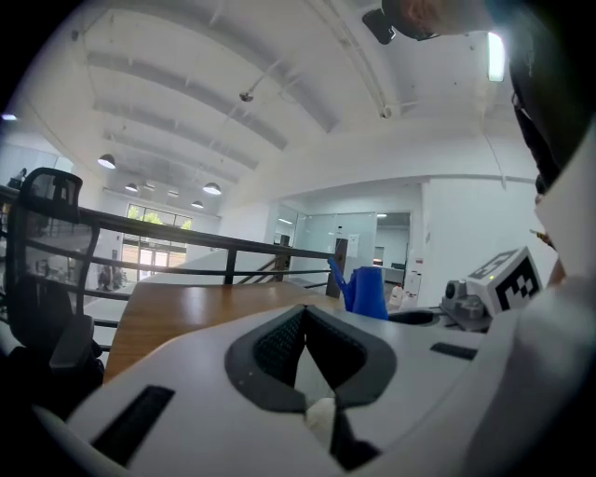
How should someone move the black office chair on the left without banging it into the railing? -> Roll it slowly away from the railing.
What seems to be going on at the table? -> A gripper is being held or positioned over a wooden table, with a person close by, perhaps to handle the items there.
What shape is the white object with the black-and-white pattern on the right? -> It is boxy, with flat sides and straight edges.
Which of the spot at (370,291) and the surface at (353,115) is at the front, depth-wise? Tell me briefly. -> The spot at (370,291) is the nearer one.
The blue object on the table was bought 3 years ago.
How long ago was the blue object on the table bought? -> 3 years ago
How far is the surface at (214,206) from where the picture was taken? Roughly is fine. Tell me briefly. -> It's roughly 19 feet from the lens.
